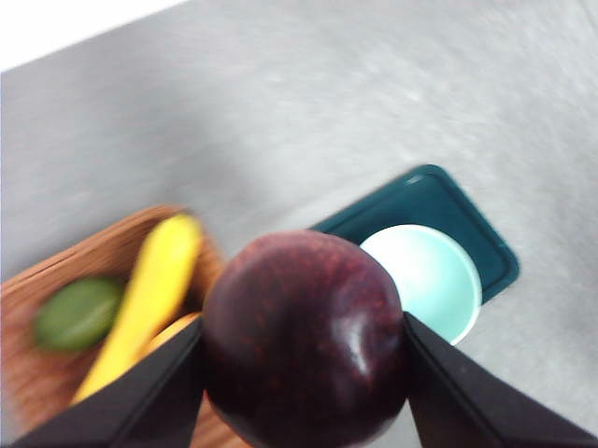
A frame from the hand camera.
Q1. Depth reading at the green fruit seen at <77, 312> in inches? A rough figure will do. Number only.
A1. 14

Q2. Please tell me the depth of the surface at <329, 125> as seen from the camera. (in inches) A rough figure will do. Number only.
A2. 20

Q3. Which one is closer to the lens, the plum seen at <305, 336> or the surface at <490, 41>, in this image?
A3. plum seen at <305, 336>

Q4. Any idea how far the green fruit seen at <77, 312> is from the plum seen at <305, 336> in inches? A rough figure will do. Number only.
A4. 13

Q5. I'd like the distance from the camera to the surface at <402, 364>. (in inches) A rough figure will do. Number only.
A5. 4

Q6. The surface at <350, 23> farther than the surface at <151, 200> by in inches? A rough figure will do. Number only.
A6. 4

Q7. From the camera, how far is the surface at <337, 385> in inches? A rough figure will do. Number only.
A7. 4

